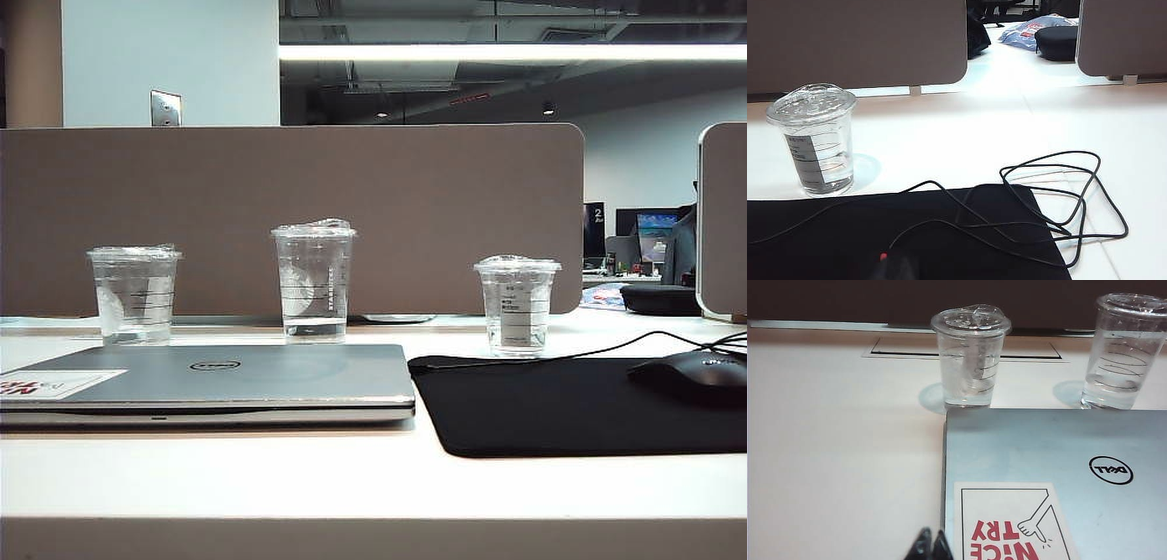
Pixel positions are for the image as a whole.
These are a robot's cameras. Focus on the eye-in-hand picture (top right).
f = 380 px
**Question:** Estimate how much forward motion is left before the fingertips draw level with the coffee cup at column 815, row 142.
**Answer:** Still 272mm.

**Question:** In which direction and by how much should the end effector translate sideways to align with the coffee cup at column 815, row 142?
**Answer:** Roughly 121mm left for the coffee cup at column 815, row 142.

